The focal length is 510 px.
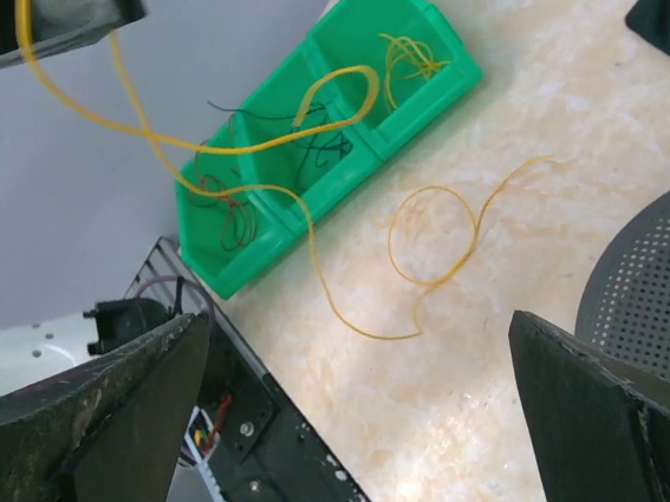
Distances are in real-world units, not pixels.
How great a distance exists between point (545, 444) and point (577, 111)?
0.35m

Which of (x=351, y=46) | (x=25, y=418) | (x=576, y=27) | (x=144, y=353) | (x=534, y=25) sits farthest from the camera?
(x=351, y=46)

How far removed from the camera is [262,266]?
1.853 feet

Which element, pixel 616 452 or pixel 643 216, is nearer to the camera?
pixel 616 452

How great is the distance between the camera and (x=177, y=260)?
2.449 feet

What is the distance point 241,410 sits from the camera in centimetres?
53.1

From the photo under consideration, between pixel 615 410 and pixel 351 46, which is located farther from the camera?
pixel 351 46

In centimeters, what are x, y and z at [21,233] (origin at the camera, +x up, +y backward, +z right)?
(2.3, -69.8, -41.1)

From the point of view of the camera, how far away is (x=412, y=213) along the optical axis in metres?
0.48

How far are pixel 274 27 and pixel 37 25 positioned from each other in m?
0.58

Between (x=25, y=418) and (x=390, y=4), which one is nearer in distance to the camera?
(x=25, y=418)

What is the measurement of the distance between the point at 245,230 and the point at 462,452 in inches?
15.11

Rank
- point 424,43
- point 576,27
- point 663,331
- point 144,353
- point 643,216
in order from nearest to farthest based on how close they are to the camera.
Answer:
1. point 144,353
2. point 663,331
3. point 643,216
4. point 576,27
5. point 424,43

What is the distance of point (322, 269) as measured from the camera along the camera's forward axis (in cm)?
53.7

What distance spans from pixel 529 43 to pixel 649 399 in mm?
450

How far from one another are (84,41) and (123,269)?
0.63 metres

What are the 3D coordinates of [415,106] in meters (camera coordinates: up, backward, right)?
(0.133, -0.468, 0.075)

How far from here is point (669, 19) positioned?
34.5 cm

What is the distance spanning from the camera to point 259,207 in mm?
536

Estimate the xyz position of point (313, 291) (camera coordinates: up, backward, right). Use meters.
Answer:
(-0.042, -0.533, -0.021)

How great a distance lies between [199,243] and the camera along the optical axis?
0.60m

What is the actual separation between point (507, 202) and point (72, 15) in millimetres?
324

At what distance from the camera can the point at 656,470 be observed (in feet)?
0.23
